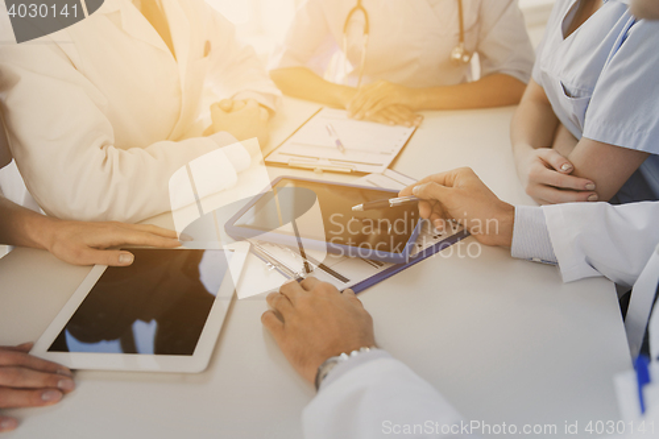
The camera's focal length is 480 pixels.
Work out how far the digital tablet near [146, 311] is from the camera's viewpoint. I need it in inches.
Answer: The camera is 17.4 in from the digital tablet near [146, 311].
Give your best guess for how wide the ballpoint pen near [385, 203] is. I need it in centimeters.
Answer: 0.9 cm, roughly.
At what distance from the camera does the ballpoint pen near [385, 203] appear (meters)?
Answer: Around 0.535 m.
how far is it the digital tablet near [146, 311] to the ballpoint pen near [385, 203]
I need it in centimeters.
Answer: I get 27.0 cm.
